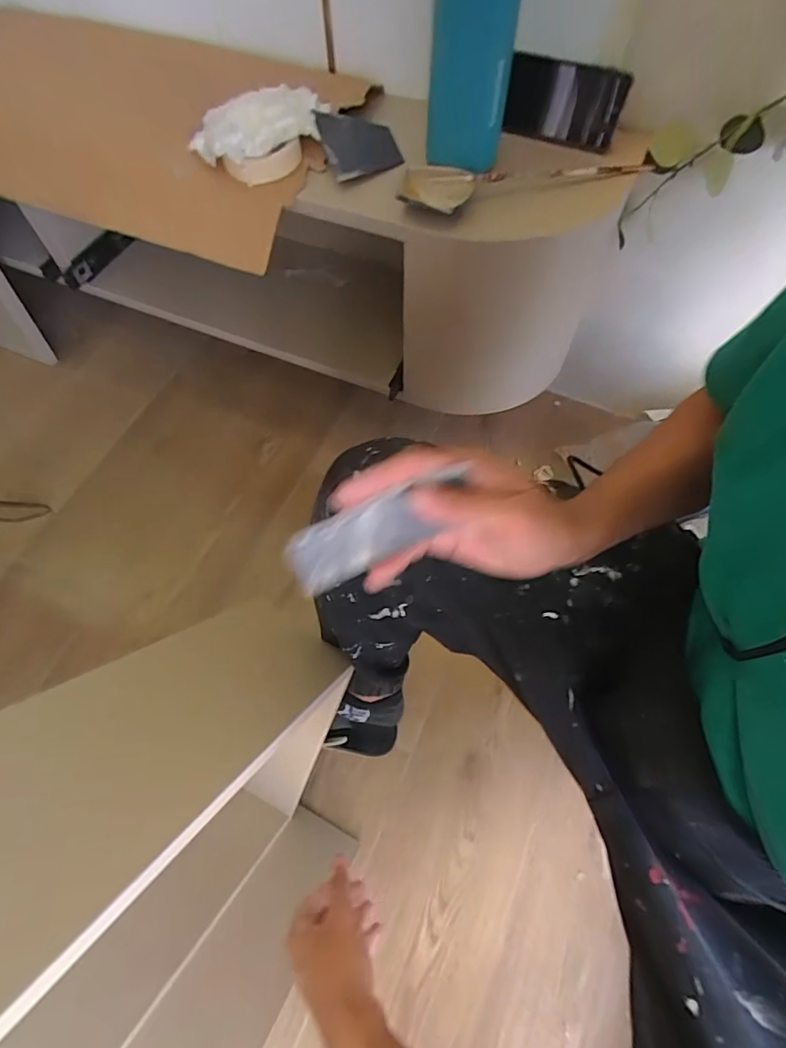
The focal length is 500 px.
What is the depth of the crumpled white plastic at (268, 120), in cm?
61.8
